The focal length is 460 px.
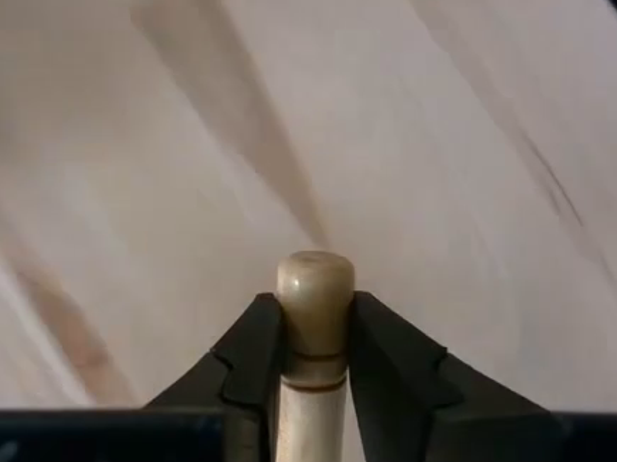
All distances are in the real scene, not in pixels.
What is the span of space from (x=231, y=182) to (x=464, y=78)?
0.292 ft

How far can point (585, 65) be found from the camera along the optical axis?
0.16 metres

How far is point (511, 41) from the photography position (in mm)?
165

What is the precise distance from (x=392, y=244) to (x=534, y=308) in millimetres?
53

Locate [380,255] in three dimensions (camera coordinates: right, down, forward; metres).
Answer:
(0.025, 0.009, 0.165)

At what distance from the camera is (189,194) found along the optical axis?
0.545 feet

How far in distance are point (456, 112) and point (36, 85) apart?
0.510 feet

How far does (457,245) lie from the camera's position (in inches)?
6.47

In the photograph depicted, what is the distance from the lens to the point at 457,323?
0.16m

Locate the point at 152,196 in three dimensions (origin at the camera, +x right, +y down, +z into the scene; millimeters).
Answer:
(-58, -13, 166)

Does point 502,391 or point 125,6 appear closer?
point 502,391

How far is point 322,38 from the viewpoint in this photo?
16.6 centimetres

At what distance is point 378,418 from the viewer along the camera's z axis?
8.5 cm

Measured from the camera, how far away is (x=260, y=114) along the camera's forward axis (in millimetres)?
166

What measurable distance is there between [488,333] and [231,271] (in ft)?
0.30

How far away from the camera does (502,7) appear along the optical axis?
0.17 meters

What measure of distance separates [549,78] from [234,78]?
10.9cm

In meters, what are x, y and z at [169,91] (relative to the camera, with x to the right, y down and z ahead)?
(-0.051, -0.052, 0.167)

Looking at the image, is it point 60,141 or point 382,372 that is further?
point 60,141

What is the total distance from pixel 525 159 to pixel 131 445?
163mm

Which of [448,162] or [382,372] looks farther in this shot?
[448,162]
